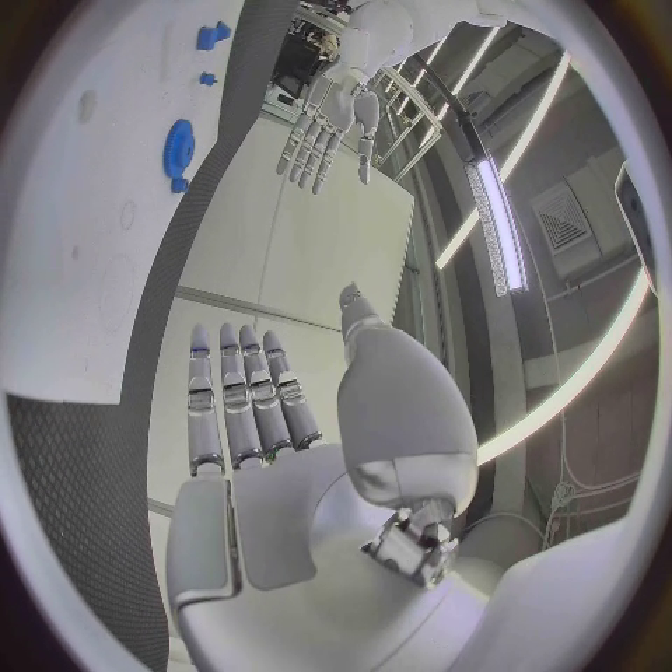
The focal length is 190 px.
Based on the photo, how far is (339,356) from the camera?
3.364 ft

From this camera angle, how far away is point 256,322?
875 mm

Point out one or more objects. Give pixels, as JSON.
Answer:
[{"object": "gear", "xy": [179, 150]}]
